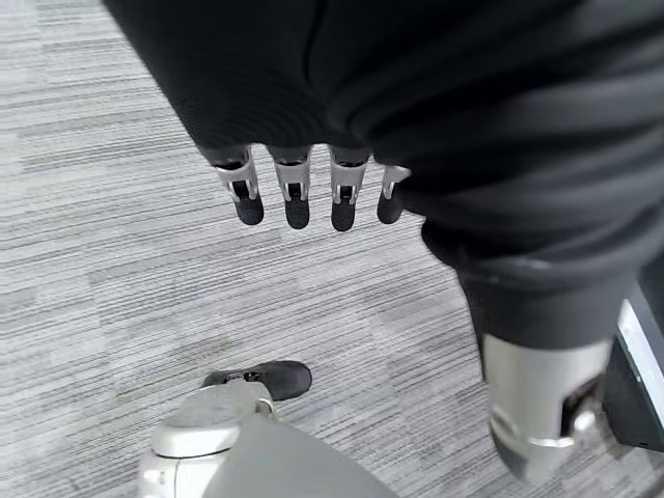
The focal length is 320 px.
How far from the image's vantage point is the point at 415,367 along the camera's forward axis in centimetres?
67.1

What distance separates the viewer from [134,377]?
0.542 m

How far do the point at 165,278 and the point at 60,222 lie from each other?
0.673 ft

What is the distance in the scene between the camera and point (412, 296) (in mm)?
709

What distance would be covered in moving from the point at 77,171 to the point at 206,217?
0.244 m

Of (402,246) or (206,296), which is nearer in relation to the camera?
(206,296)

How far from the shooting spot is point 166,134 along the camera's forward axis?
2.166 feet

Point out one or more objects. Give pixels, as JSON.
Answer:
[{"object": "grey floor", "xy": [126, 291]}]

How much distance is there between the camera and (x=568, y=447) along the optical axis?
0.250 ft

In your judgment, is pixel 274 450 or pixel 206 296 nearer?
pixel 274 450

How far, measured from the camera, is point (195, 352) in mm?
574

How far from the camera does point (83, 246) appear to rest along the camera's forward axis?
22.55 inches

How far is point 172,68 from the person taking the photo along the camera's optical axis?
0.064m

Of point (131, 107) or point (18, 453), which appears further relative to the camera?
point (131, 107)

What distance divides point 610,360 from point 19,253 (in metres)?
1.137

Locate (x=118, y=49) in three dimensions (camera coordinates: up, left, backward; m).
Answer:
(0.465, 0.472, -0.680)

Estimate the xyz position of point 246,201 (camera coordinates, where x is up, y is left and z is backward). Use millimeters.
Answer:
(34, 49, -166)

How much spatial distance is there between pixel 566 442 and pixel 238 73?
4.23 inches
